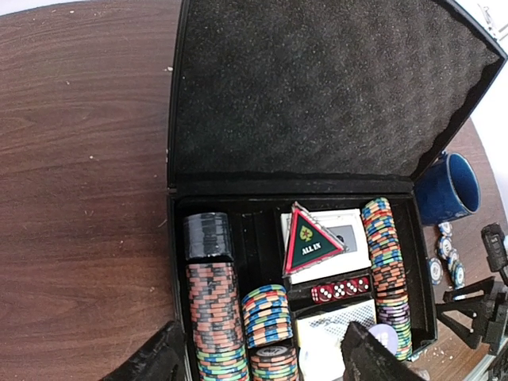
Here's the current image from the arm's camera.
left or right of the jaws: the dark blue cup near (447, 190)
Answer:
right
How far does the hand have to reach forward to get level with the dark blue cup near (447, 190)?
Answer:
193 millimetres
